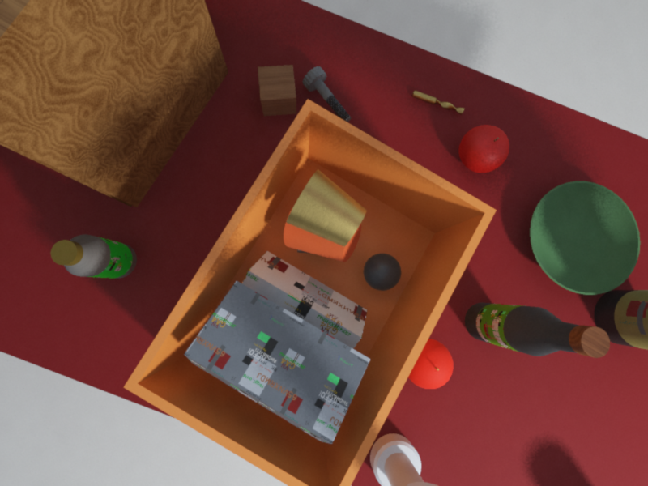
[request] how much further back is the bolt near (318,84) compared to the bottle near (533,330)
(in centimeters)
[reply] 16.6 cm
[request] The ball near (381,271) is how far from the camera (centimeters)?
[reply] 54.0 cm
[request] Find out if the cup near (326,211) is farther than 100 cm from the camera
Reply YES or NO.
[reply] NO
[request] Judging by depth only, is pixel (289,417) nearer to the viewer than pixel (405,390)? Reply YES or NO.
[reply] YES
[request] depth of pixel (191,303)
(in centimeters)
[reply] 42.3 cm
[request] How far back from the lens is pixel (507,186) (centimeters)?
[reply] 62.9 cm
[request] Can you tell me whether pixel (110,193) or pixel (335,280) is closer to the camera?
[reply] pixel (110,193)
